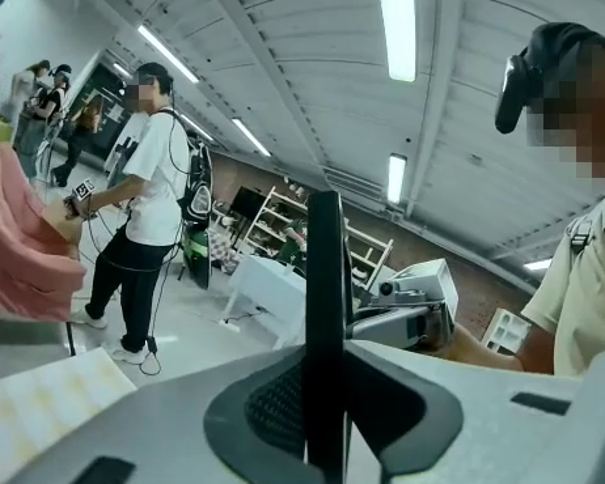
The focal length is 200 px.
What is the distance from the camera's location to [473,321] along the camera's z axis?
9.799 feet

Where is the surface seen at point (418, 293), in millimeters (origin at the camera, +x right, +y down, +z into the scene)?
(138, 62, 209)

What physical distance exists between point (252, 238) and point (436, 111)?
431.9 centimetres

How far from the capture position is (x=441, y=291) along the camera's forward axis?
7.68 inches

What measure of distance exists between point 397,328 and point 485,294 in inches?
185.92

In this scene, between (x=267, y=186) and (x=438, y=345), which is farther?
(x=267, y=186)

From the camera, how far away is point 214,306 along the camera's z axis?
7.412ft

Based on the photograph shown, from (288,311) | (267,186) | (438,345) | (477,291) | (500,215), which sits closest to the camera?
(438,345)

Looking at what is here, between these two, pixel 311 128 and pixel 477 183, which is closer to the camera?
pixel 477 183

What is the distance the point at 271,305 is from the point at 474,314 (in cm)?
402.0

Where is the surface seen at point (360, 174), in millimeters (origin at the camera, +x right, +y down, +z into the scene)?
(1153, -1370, 3764)

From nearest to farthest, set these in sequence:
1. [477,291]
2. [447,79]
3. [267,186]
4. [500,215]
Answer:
1. [447,79]
2. [500,215]
3. [477,291]
4. [267,186]

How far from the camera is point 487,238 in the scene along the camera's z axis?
278.3 cm

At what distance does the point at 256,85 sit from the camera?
8.766ft

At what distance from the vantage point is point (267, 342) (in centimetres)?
213.2

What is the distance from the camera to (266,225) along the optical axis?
4.73 metres

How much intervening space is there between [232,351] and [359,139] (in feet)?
10.39

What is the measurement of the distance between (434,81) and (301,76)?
5.420ft

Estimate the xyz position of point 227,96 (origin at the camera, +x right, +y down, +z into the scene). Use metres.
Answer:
(-1.544, -2.886, 3.362)

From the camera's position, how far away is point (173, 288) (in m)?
2.10

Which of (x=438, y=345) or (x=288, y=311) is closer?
(x=438, y=345)

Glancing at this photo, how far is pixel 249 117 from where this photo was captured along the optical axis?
152.08 inches

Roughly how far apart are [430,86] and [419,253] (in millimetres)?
3344
